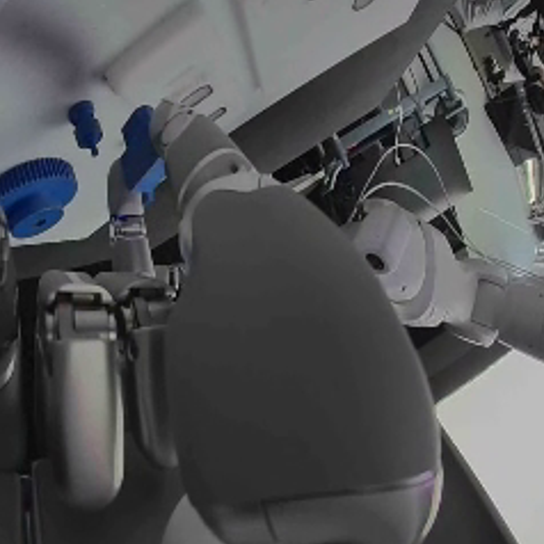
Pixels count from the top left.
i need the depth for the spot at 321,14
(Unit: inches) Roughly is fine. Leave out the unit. 6
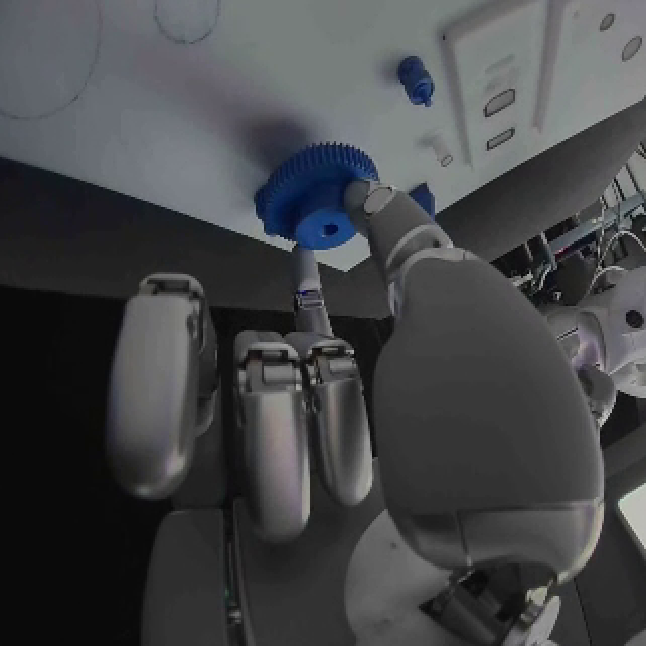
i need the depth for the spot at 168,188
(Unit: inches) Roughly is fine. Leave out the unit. 5
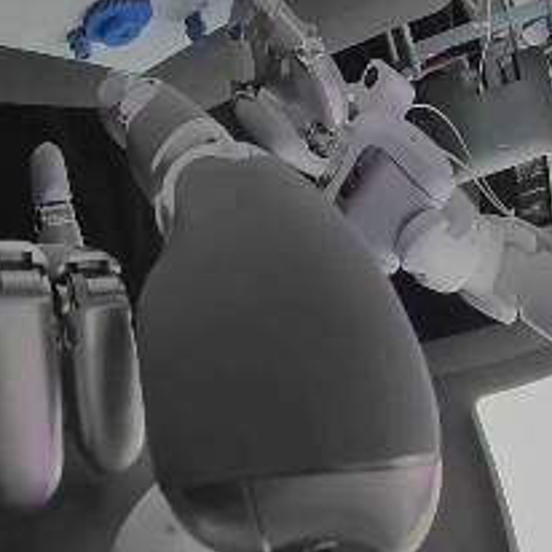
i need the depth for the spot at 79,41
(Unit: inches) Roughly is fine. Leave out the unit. 10
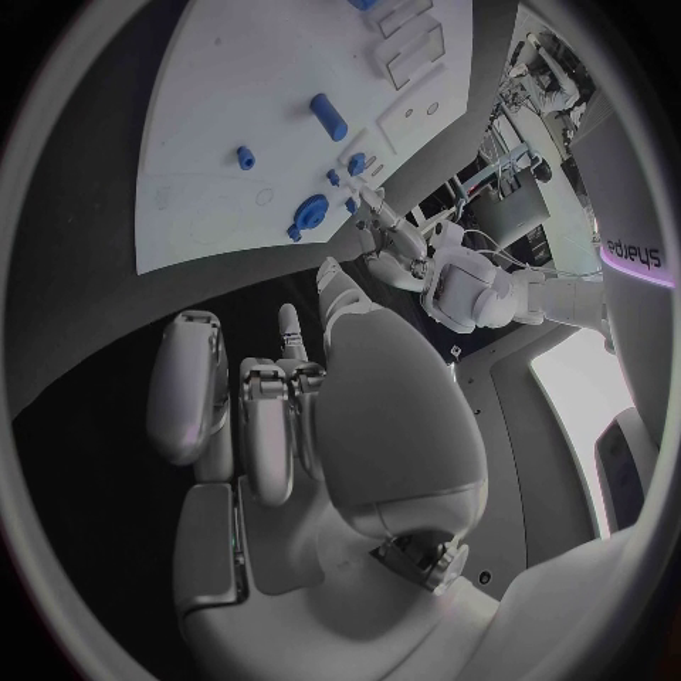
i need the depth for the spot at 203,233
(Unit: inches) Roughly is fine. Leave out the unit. 7
